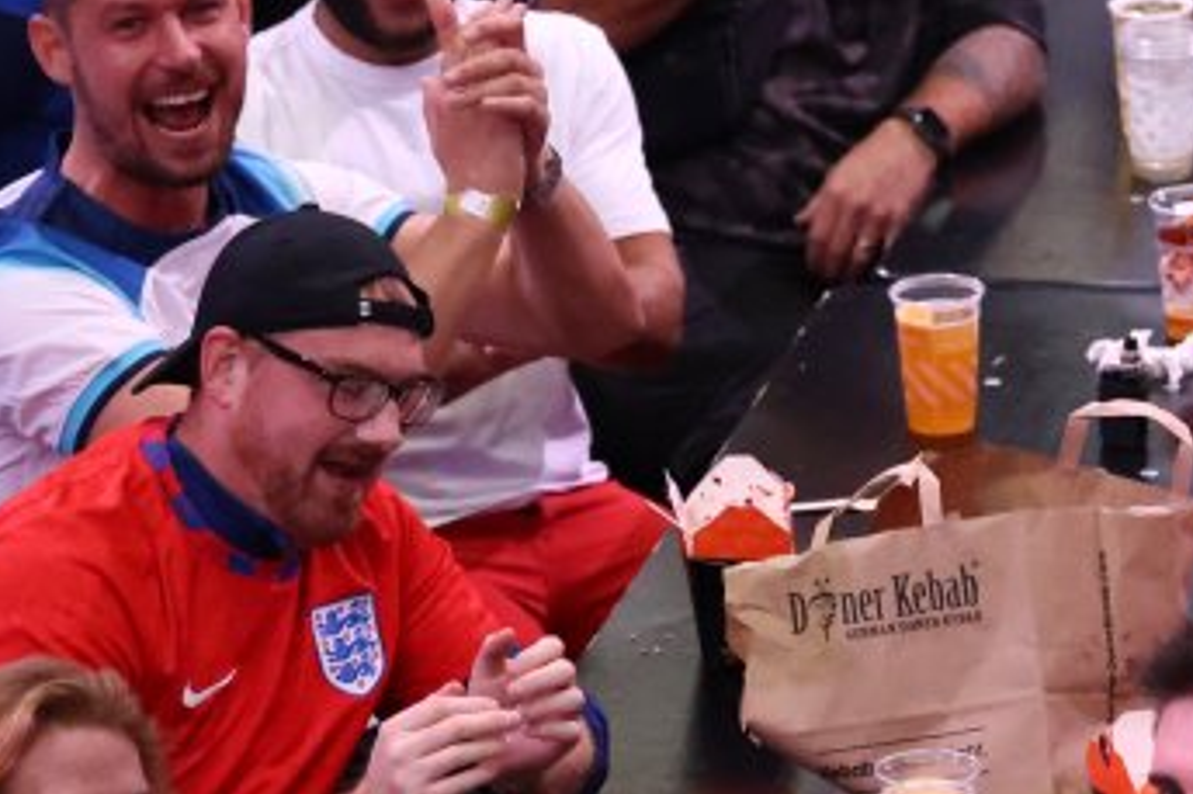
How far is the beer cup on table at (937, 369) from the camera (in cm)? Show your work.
Edges: (937, 273), (937, 444)
Real size ≈ 22.1 cm
Size in the image = 444 − 273 = 171 px
Focal length ≈ 9360 px
Distance = focal length × real size ÷ size in the image = 9360 × 22.1 ÷ 171 = 1209.7 cm
